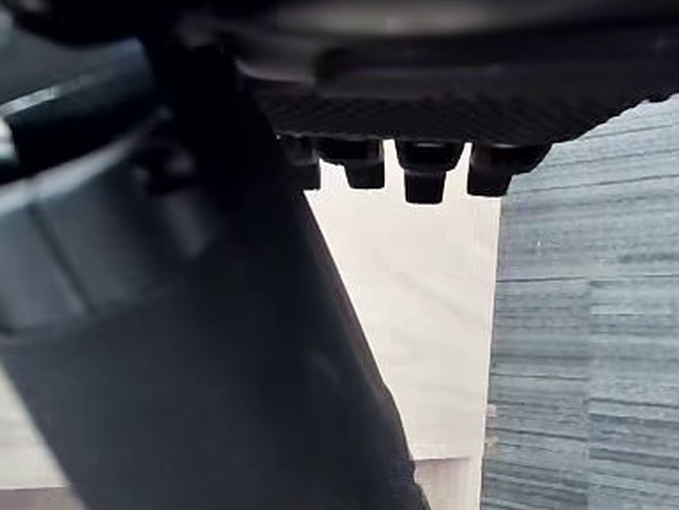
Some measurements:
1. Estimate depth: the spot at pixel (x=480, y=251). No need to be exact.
613 millimetres
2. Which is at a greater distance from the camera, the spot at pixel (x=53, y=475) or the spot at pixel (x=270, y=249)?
The spot at pixel (x=53, y=475)
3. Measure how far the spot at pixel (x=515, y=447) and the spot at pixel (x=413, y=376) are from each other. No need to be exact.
232 millimetres
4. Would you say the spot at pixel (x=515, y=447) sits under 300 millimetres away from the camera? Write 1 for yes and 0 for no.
0
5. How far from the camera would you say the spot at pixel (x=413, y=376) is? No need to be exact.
464 millimetres
